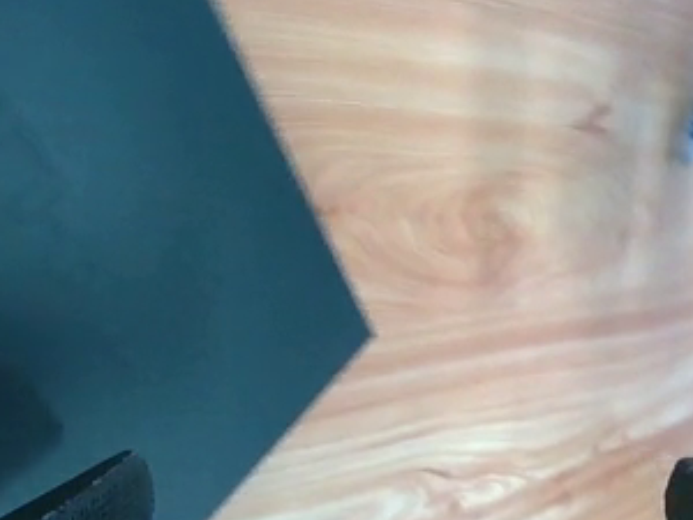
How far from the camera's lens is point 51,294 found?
156 mm

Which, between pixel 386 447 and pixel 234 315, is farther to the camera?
pixel 386 447

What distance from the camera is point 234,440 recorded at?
18.9cm

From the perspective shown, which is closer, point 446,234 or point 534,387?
point 446,234

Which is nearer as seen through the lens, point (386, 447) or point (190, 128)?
point (190, 128)

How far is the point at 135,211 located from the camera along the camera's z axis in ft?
0.542

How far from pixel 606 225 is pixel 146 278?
217 mm

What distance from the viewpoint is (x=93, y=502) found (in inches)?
4.81

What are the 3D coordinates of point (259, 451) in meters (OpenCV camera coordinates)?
(-0.019, 0.042, 0.195)

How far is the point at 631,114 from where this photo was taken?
0.340 meters

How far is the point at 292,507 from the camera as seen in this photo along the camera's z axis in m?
0.238

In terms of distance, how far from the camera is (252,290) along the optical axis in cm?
18.7

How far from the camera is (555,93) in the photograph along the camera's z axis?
302 millimetres

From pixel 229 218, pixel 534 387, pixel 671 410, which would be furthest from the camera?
pixel 671 410

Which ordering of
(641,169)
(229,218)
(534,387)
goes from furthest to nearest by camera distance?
(641,169), (534,387), (229,218)

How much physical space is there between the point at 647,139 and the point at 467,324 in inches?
4.94

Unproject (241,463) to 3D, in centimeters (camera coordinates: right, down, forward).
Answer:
(-2.2, 4.4, 19.2)

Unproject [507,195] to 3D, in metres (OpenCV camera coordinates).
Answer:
(0.052, -0.020, 0.290)

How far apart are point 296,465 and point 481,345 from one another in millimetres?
83

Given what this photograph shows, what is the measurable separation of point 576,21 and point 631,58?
41 millimetres

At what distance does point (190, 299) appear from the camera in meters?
0.176

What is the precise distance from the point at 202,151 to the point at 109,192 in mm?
21

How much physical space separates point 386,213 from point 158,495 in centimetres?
10.6
